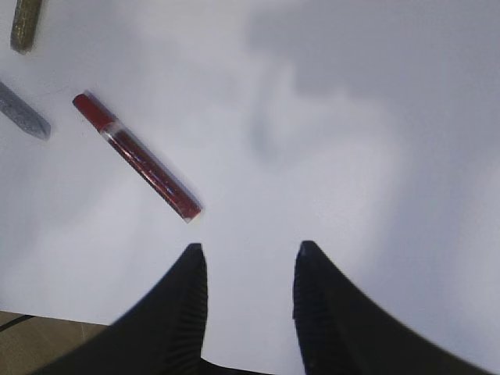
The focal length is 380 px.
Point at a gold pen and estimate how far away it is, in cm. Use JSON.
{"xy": [26, 24], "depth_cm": 30.1}
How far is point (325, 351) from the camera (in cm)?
8.2
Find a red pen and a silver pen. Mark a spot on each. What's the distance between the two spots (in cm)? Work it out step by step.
Red pen: pixel (137, 155), depth ≈ 29.5 cm
Silver pen: pixel (24, 113), depth ≈ 32.3 cm
Gap in the image plane ≈ 10.8 cm
Depth gap = 32.3 − 29.5 = 2.8 cm
Distance = √(gap in the image plane² + depth gap²) = √(10.8² + 2.8²) = 11.2 cm
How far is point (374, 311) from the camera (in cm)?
8.0
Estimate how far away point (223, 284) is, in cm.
31.0
